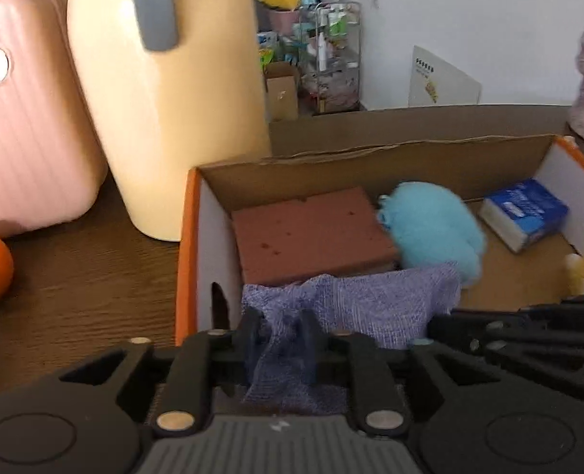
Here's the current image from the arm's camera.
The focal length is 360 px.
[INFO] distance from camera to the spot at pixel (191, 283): 0.166 m.
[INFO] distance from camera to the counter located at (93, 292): 0.249 m.
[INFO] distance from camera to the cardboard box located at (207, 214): 0.223 m.
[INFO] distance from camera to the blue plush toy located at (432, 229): 0.223 m.
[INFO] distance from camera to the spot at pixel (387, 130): 0.388 m.
